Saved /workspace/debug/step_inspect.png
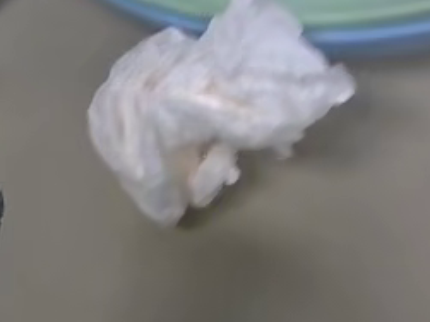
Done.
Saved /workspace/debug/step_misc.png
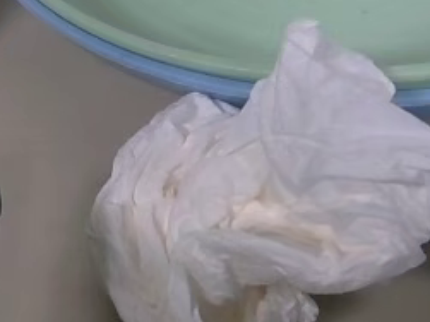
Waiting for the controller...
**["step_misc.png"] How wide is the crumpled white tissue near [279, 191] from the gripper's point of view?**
0.034 m

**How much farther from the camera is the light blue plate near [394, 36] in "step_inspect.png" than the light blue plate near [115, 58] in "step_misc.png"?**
0.030 m

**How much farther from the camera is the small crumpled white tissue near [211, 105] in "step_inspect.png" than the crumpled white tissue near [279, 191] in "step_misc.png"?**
0.049 m

